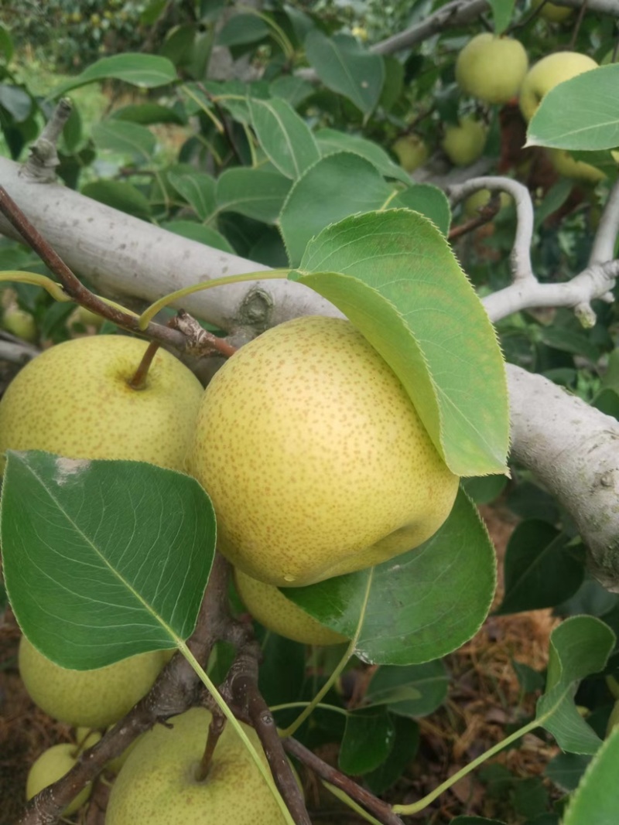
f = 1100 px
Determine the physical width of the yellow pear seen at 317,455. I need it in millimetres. 77 millimetres, roughly.
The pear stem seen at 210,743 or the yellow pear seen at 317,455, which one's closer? That's the yellow pear.
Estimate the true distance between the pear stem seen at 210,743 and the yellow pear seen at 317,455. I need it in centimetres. It comes to 12.8 centimetres.
